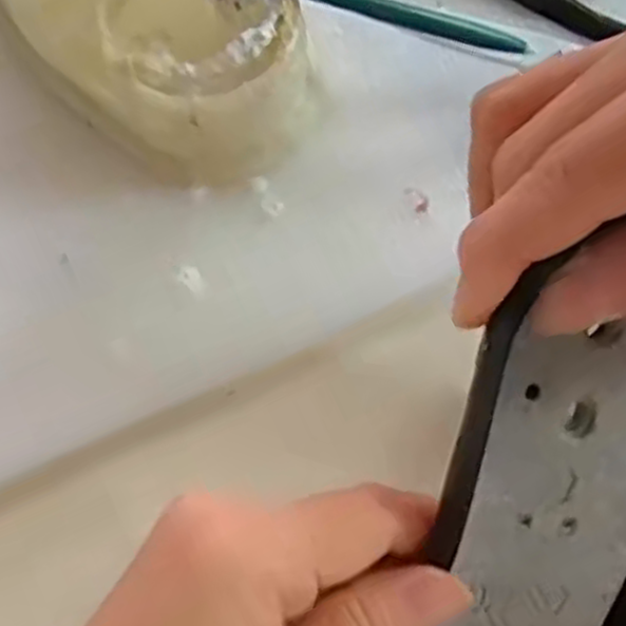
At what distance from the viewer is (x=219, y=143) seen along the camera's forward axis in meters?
0.277

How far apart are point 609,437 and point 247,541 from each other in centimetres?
8.8

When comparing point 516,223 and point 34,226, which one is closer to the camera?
point 516,223

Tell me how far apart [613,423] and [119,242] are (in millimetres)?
176

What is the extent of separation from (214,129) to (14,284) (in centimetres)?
8.9

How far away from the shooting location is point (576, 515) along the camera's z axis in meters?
0.197

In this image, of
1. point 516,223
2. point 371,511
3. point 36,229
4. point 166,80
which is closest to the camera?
point 516,223

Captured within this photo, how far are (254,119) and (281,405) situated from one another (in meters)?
0.098

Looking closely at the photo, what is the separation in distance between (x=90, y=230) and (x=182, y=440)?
0.081 metres

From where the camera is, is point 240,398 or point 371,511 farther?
point 240,398

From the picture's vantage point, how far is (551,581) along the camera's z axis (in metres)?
0.202

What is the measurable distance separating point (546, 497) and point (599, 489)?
0.014m

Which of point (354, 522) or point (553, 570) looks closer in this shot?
point (354, 522)

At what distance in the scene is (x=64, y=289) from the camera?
11.22 inches

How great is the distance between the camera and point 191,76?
0.867ft

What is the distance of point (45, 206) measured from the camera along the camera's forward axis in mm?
294

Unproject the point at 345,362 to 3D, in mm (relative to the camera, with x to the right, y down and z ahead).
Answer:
(11, 17, 287)

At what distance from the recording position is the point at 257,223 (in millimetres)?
294

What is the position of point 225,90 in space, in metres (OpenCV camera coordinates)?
(-0.029, -0.073, 0.265)

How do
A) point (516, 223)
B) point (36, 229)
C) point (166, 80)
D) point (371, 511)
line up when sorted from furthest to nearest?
point (36, 229) → point (166, 80) → point (371, 511) → point (516, 223)

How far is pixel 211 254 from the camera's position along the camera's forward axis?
29.0cm

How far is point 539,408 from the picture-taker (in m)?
0.186

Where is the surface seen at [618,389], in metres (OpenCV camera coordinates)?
(0.070, 0.017, 0.190)
